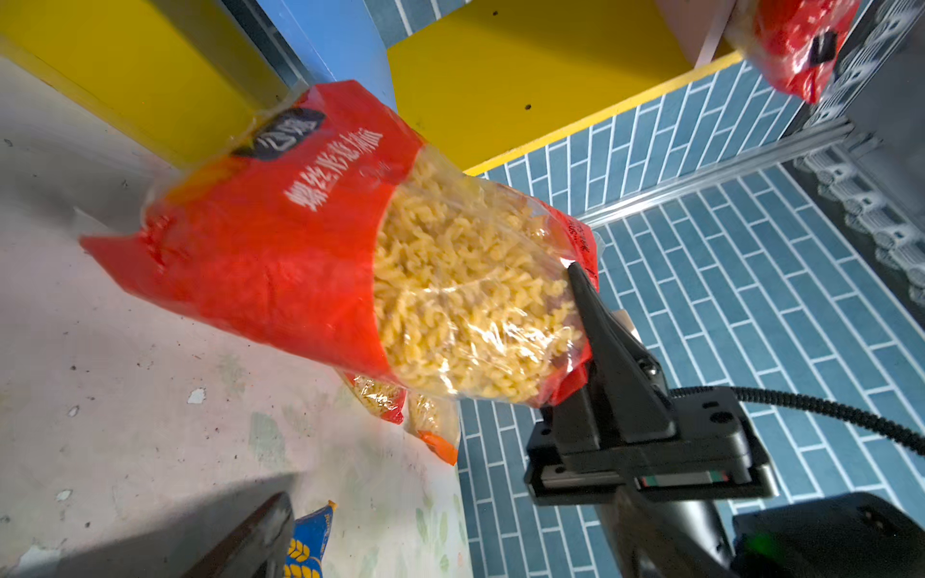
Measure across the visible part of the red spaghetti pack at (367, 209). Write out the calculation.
Physical span ≈ 12.1 cm
Edge pixels: (315, 359), (400, 119)
Apparent span = √((400 - 315)² + (359 - 119)²) = 255 px
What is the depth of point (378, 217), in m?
0.124
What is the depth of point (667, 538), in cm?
6.9
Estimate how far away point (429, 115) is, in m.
0.345
